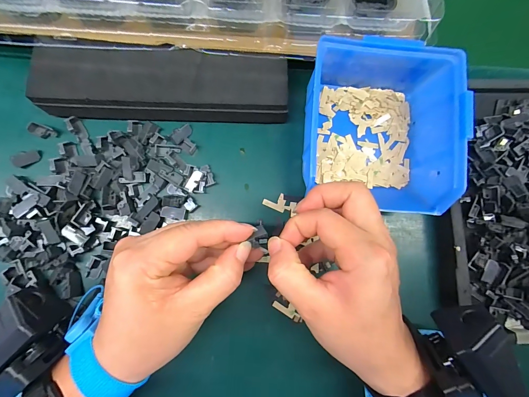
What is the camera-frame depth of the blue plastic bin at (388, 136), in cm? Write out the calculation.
Edge pixels: (388, 37), (388, 211)
Actual size across the view ≈ 15.4 cm
Size in the image = 211 - 37 = 174 px
Focal length ≈ 270 px
Distance from the camera = focal length · actual size / size in the image = 270 · 15.4 / 174 = 23.9 cm
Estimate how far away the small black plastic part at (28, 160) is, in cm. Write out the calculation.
Edge pixels: (13, 164), (41, 150)
Actual size across the view ≈ 2.8 cm
Size in the image = √((41 - 13)² + (164 - 150)²) = 31 px
Distance from the camera = focal length · actual size / size in the image = 270 · 2.8 / 31 = 24.4 cm
